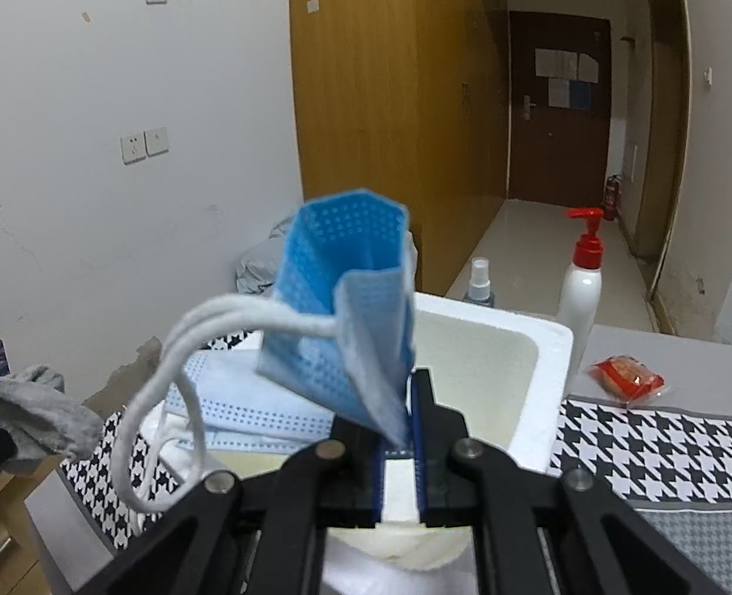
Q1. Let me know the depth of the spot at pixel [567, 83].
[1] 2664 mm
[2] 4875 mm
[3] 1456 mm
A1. 1

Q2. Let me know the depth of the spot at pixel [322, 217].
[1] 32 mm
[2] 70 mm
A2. 2

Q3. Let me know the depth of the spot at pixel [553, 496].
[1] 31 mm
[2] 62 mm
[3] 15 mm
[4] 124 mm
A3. 2

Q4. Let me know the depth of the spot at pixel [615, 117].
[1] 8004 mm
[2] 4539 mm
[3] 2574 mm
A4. 3

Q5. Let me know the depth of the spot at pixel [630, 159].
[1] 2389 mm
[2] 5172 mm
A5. 1

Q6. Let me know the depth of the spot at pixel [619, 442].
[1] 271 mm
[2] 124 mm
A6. 1

